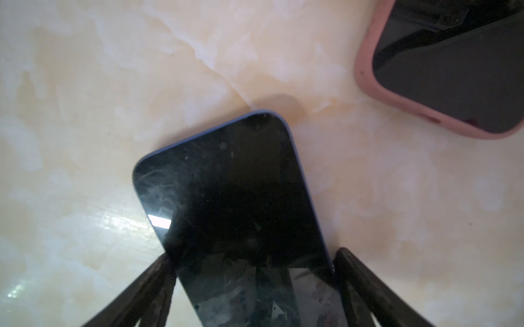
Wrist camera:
(1) How far should the hand move laterally to line up with the pink-cased phone at 453,64?
Solution: 8.1 cm right
(2) The gripper must shift which way to line up with the blue phone at 226,192, left or right?
Solution: left
(3) Determine the axial distance between the fingertips and the pink-cased phone at 453,64.
Solution: 1.7 cm
